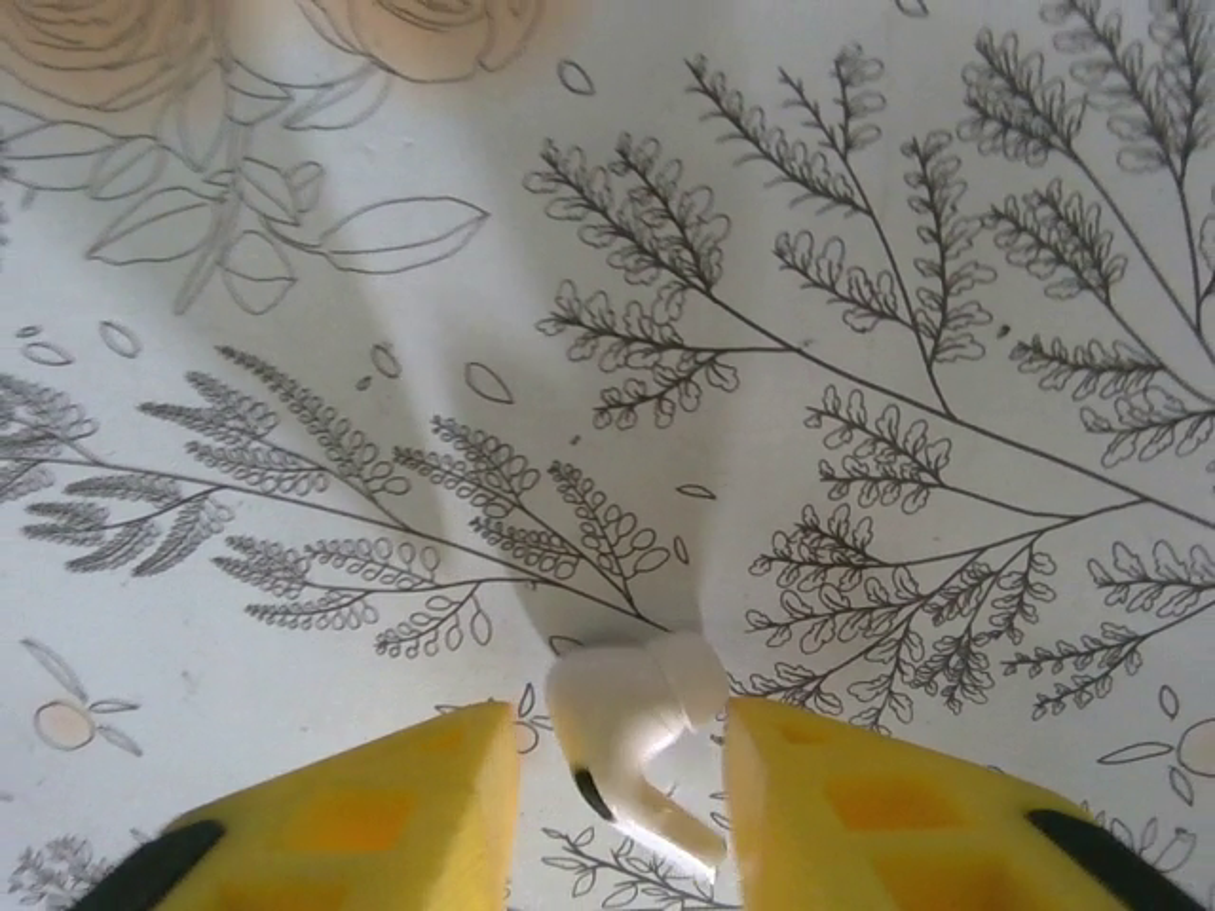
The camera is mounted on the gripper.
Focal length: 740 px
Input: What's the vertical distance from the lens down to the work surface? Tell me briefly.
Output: The camera is 0.091 meters above the work surface.
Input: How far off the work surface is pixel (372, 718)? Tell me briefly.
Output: Measured up from the work surface, pixel (372, 718) is at 0.000 meters.
